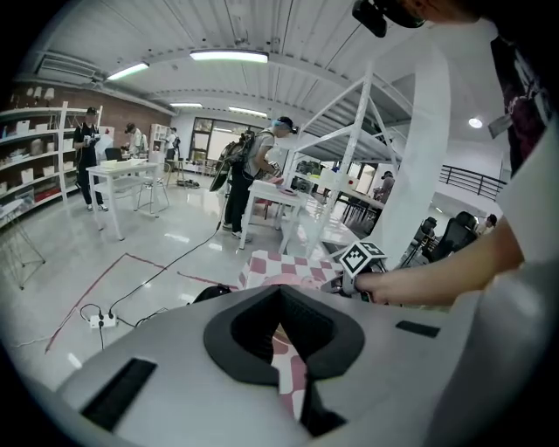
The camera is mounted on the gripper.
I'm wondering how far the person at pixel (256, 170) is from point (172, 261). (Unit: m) In the real scene, point (172, 261) and the person at pixel (256, 170) are separated by 1.31 m, point to point.
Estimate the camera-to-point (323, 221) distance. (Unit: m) Point (323, 221) lies at roughly 0.88 m from the camera.
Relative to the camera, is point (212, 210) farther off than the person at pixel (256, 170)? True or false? True.
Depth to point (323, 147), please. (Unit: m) From the viewpoint of this photo, point (323, 147) is 1.42 m away.
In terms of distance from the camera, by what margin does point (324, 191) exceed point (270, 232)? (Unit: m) Behind point (270, 232), at a greater camera distance, sits point (324, 191), by 3.80 m.
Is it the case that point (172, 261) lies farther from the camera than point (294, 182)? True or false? False.
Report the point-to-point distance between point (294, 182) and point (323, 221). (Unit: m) The estimated distance from point (323, 221) to point (294, 182) is 4.55 m.
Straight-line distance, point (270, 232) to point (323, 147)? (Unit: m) The real-world distance between point (270, 232) and point (323, 147) is approximately 1.46 m.
